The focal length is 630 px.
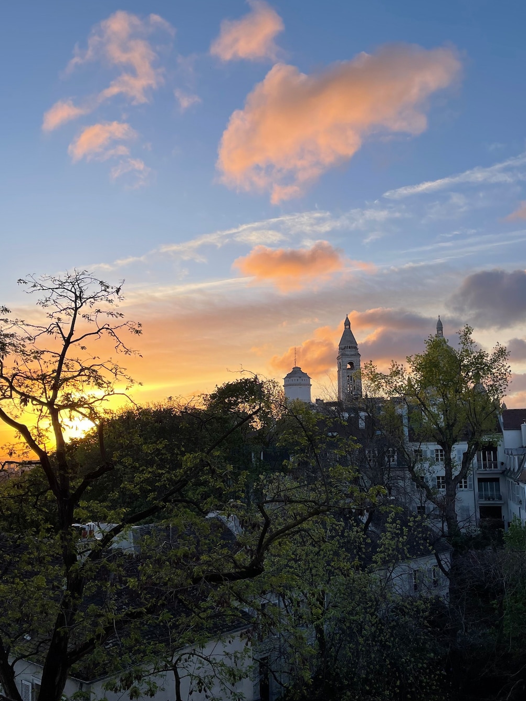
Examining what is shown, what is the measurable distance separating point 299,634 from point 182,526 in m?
3.32

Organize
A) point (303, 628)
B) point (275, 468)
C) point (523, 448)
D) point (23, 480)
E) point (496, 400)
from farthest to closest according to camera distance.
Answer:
point (523, 448) → point (275, 468) → point (496, 400) → point (303, 628) → point (23, 480)

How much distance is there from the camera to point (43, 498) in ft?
45.6

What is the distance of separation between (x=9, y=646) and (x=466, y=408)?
2944 cm

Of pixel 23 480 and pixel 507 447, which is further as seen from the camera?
pixel 507 447

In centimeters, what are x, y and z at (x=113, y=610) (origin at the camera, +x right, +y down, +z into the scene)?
(-276, 480, 1133)

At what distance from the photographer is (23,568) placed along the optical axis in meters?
12.0

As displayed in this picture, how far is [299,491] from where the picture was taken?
783 inches

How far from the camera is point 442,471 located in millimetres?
56064

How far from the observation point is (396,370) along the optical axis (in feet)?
123

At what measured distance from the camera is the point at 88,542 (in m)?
12.7

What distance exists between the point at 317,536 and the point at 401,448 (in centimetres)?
2057

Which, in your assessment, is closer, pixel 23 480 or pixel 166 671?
pixel 23 480

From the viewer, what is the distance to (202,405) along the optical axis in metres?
46.9

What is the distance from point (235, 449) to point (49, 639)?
3207cm

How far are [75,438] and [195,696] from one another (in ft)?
29.2

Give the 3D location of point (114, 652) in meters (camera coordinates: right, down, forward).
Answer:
(-2.82, 5.75, 11.68)

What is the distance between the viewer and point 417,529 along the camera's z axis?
29075 mm

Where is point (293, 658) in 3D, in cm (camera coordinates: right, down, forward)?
(79, 792, 1577)

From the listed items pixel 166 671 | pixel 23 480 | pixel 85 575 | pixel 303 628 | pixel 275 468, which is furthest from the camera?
pixel 275 468

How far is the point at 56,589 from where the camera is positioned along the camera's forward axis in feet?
43.0

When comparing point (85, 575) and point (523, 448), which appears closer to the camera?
point (85, 575)

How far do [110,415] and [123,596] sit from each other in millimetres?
5669
